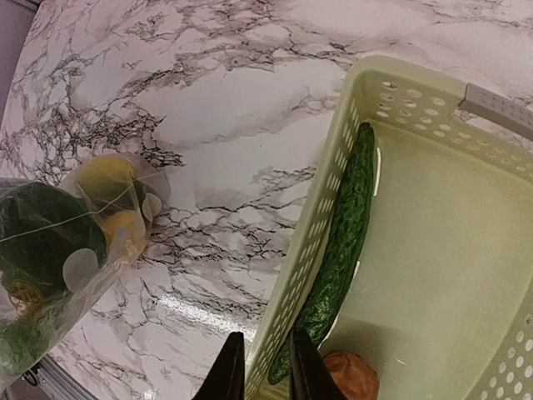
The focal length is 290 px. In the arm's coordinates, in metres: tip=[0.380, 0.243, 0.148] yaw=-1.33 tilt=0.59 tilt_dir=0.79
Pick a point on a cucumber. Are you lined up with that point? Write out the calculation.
Cucumber: pixel (317, 316)
Going straight down, the gripper lands at: (312, 275)
Offset right in the picture ≈ 0.005 m
Offset up in the picture ≈ -0.031 m
Picture right, in the arm's axes = (cos(yaw), sin(yaw)) = (cos(-1.33), sin(-1.33)) = (0.238, -0.971)
Picture up, in the arm's axes = (-sin(yaw), cos(yaw)) = (0.971, 0.238)
Move = offset right × picture right + offset up × picture up = 0.005 × (0.238, -0.971) + (-0.031) × (0.971, 0.238) = (-0.029, -0.012) m
Target = tip + move = (0.380, 0.243) + (-0.029, -0.012) = (0.351, 0.231) m
Length of the move = √((-0.029)² + (-0.012)²) = 0.031 m
Lined up (within 0.02 m)? 0.031 ≥ 0.02, so no
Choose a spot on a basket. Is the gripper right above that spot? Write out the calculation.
Basket: pixel (435, 312)
Going straight down, the gripper lands at: (312, 275)
Offset right in the picture ≈ 0.101 m
Offset up in the picture ≈ -0.038 m
Picture right, in the arm's axes = (cos(yaw), sin(yaw)) = (cos(-1.33), sin(-1.33)) = (0.238, -0.971)
Picture up, in the arm's axes = (-sin(yaw), cos(yaw)) = (0.971, 0.238)
Move = offset right × picture right + offset up × picture up = 0.101 × (0.238, -0.971) + (-0.038) × (0.971, 0.238) = (-0.013, -0.107) m
Target = tip + move = (0.380, 0.243) + (-0.013, -0.107) = (0.367, 0.136) m
Length of the move = √((-0.013)² + (-0.107)²) = 0.108 m
Lined up (within 0.02 m)? 0.108 ≥ 0.02, so no
